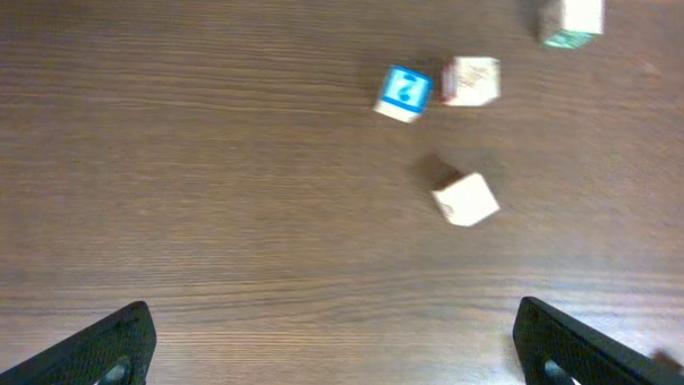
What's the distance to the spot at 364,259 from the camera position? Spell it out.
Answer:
Thirty centimetres
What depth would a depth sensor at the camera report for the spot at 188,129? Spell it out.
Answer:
Twenty-nine centimetres
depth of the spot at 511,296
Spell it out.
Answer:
Thirty-one centimetres
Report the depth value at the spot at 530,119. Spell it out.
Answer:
Thirty-one centimetres
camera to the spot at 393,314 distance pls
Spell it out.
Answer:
Thirty centimetres
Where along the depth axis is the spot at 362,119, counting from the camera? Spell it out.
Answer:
Thirty centimetres
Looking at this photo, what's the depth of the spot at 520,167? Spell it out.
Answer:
Thirty-one centimetres
